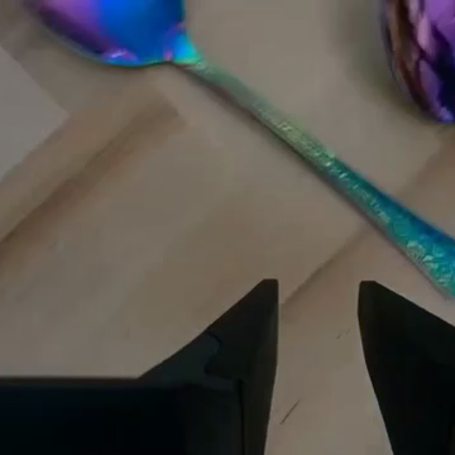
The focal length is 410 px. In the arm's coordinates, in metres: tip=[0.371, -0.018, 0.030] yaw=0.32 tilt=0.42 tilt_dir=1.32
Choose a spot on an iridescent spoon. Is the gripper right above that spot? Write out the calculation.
Iridescent spoon: at (434, 29)
Spot straight below the gripper: (290, 284)
Error right in the picture ≈ 0.039 m
Error up in the picture ≈ 0.082 m
Picture right, in the arm's axes = (cos(yaw), sin(yaw)) = (cos(0.32), sin(0.32)) = (0.949, 0.315)
Picture up, in the arm's axes = (-sin(yaw), cos(yaw)) = (-0.315, 0.949)
Move = error right · picture right + error up · picture up = 0.039 · (0.949, 0.315) + 0.082 · (-0.315, 0.949) = (0.011, 0.090) m
New position = tip + move = (0.371, -0.018) + (0.011, 0.090) = (0.382, 0.072) m
Length of the move = √(0.011² + 0.090²) = 0.091 m
Lined up (within 0.02 m)? 0.091 ≥ 0.02, so no
